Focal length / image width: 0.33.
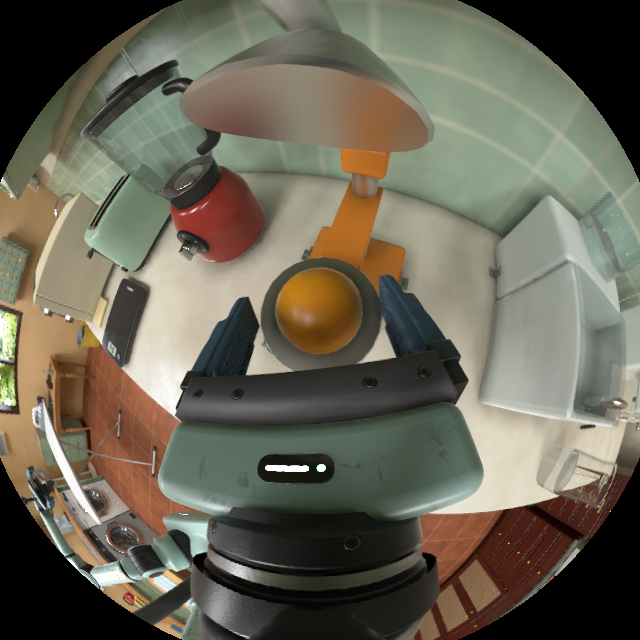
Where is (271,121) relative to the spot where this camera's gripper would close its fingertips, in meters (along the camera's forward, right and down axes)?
(-0.107, -0.012, -0.052)

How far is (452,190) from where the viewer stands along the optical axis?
1.018 feet

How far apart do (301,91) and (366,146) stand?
5.1cm

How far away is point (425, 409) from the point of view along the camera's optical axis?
49 millimetres

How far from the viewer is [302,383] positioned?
2.53 inches

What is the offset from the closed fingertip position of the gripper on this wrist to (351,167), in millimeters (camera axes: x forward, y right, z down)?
(2, 32, -125)

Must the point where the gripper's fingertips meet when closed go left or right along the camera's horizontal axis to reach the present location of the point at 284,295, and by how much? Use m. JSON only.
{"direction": "left", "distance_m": 0.022}

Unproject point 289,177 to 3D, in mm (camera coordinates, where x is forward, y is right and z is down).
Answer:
(429, -75, -349)

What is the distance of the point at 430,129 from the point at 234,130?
0.07 m

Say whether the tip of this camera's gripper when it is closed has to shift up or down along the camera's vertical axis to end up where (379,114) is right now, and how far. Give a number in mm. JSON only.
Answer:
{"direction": "up", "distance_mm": 36}

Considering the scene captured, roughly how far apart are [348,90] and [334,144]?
0.06 meters

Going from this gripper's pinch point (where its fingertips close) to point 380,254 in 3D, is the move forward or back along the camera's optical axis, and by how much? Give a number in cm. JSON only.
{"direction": "forward", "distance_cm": 17.9}

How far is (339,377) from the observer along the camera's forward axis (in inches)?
2.51

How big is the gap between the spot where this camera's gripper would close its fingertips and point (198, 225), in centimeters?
26.5

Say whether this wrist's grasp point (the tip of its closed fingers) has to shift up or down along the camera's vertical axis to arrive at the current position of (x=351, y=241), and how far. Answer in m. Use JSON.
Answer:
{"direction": "up", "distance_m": 0.061}

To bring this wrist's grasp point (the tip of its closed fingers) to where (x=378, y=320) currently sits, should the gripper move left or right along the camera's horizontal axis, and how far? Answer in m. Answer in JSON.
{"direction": "right", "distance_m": 0.051}

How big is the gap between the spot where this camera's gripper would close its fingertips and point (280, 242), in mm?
281

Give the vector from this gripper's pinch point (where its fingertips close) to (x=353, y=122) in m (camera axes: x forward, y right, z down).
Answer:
(-0.112, 0.013, -0.044)

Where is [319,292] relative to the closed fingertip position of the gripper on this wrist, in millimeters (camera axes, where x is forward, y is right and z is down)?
(-14, 3, -5)

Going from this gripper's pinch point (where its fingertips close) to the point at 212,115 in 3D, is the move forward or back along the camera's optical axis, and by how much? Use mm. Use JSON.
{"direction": "back", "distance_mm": 118}
